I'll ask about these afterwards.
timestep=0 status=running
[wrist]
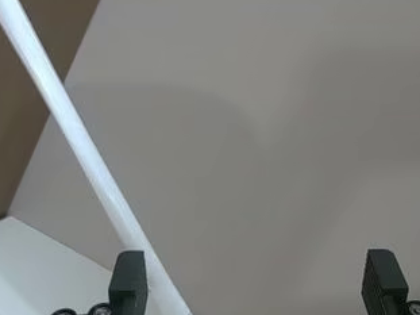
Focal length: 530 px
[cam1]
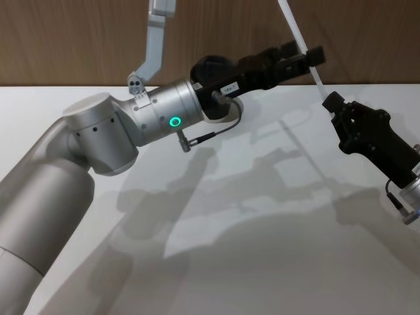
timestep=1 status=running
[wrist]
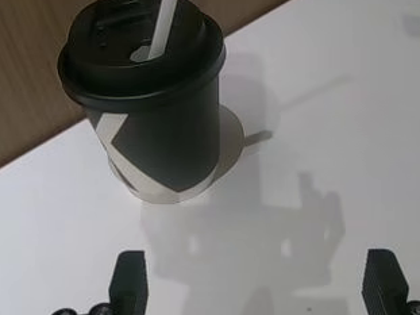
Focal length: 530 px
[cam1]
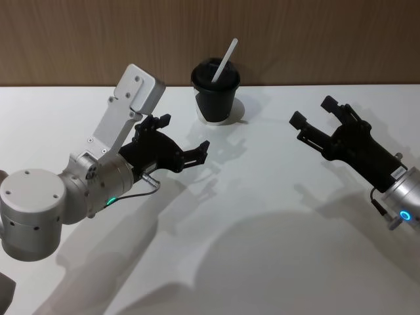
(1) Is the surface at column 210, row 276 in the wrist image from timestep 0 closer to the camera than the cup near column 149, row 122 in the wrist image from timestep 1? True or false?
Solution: False.
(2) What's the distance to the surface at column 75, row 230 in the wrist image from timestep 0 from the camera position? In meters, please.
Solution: 0.727 metres.
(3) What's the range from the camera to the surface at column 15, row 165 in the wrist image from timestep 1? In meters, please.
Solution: 0.379 metres.
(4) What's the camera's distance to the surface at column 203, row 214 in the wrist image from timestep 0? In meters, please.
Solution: 0.680 metres.
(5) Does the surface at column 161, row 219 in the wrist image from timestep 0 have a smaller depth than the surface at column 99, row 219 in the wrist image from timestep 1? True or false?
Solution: False.
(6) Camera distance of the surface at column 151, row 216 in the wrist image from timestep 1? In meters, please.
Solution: 0.326 metres.
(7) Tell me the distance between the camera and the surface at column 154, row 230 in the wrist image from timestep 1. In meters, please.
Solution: 0.318 metres.
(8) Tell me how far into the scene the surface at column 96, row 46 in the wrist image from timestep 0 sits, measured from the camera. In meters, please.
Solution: 0.669 metres.
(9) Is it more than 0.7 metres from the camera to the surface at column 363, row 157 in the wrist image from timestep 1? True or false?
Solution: False.
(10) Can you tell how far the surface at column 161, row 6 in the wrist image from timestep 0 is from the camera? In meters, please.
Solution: 0.636 metres.
